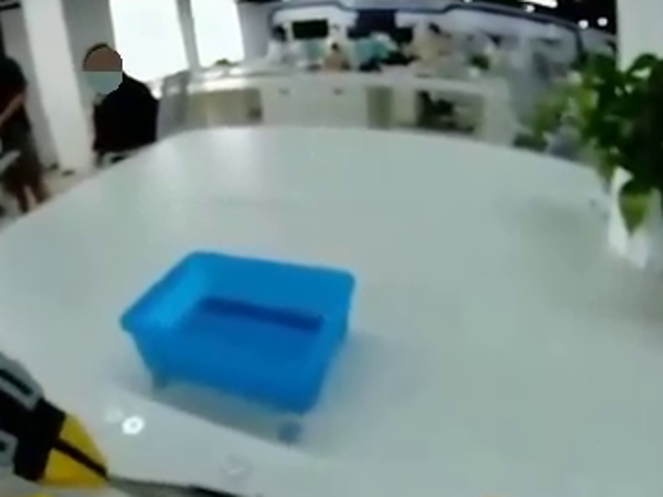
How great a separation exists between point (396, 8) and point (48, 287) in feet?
18.561

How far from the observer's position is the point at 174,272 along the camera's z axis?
0.359 m

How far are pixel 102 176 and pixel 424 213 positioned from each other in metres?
0.767

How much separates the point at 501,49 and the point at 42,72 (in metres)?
5.394

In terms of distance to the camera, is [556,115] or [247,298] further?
[556,115]

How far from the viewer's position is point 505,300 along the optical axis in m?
0.407

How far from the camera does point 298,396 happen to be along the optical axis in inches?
10.55

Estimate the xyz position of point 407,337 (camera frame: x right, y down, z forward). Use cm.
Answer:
(7.1, 8.0, 35.6)

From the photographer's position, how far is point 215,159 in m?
0.894

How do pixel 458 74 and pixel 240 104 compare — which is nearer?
pixel 240 104

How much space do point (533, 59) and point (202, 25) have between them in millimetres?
4549

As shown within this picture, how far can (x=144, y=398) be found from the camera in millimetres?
285

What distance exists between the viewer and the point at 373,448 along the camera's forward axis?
25.2 cm

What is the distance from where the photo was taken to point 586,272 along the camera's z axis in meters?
0.463

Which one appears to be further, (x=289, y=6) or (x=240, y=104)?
(x=289, y=6)

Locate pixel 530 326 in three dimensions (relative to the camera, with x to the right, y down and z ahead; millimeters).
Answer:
(205, 71, 368)

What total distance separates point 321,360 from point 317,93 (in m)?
2.580

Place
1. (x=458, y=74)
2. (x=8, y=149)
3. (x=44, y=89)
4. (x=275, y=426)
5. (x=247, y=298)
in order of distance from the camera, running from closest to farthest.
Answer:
(x=275, y=426) → (x=247, y=298) → (x=8, y=149) → (x=44, y=89) → (x=458, y=74)

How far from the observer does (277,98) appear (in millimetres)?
2690

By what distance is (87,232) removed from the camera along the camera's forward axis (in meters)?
0.581

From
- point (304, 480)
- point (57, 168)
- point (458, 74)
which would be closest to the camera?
point (304, 480)

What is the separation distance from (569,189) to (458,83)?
2.190 metres

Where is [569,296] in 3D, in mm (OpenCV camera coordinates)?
(286, 45, 414)
